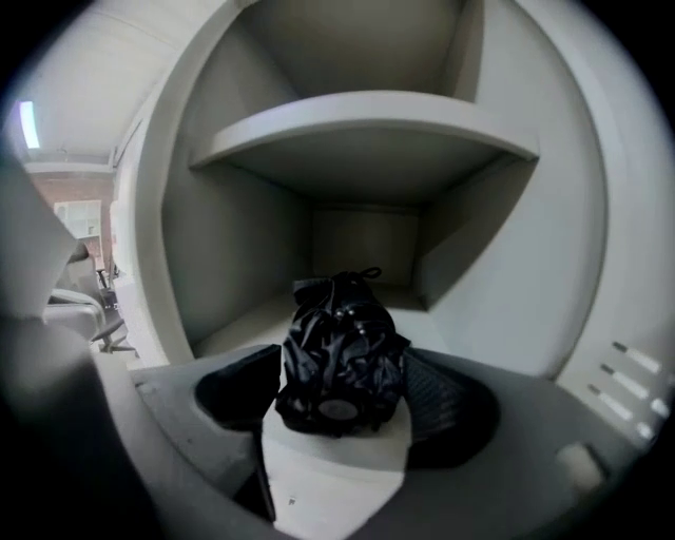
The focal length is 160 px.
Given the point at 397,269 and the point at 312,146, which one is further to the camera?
the point at 397,269

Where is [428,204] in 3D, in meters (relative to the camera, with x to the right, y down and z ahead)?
(0.197, -0.143, 0.306)

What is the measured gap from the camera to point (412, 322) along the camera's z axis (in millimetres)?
238

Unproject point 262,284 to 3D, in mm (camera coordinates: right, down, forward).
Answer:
(-125, 24, 246)

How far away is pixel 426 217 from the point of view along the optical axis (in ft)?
1.05

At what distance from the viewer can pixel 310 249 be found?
43.4 centimetres

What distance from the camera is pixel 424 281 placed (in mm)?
306

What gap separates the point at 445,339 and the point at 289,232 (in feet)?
1.06

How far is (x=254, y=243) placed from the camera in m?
0.21

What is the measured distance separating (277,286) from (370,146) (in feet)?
0.88

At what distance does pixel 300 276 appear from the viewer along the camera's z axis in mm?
386

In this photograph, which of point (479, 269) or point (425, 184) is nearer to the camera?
point (479, 269)

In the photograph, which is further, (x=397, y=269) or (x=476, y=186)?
(x=397, y=269)

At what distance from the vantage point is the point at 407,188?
0.22 meters

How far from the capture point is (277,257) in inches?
11.11

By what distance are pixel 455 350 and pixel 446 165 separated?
20.3cm

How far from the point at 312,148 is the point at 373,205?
0.31 m

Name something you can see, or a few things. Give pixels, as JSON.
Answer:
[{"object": "umbrella", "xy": [340, 353]}]
